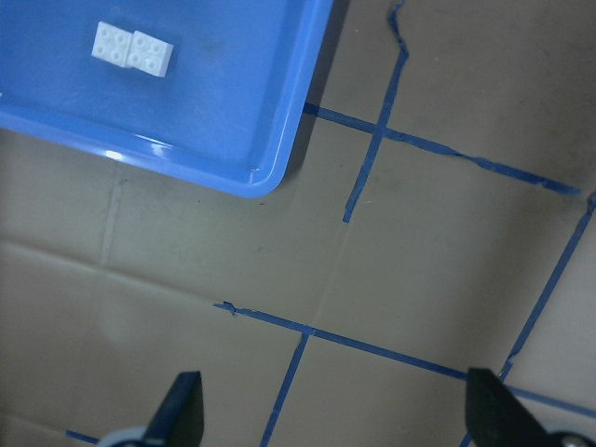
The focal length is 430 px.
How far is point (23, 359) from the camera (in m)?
0.53
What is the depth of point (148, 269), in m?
0.49
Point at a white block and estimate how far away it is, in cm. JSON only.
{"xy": [150, 53], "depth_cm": 40.5}
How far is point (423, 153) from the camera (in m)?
0.44
